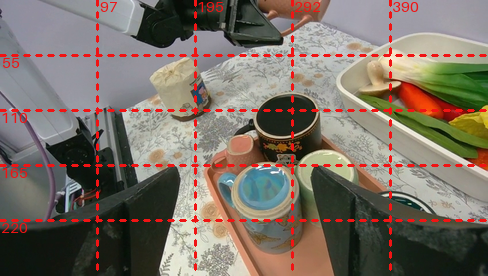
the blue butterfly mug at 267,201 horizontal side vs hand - Right.
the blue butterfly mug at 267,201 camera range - 0.288 metres.
